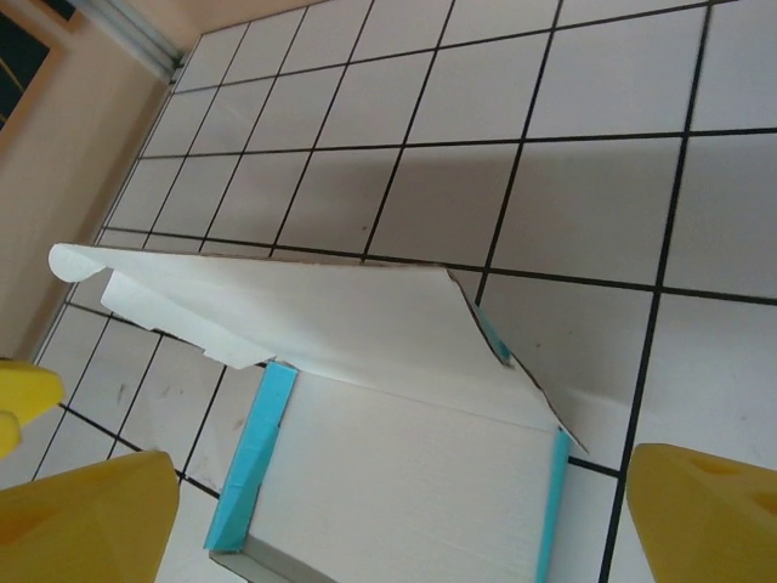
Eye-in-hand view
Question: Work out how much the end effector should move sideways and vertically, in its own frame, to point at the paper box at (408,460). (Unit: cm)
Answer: Right 1.0 cm, down 14.6 cm.

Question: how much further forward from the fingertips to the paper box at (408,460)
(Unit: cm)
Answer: 14.8 cm.

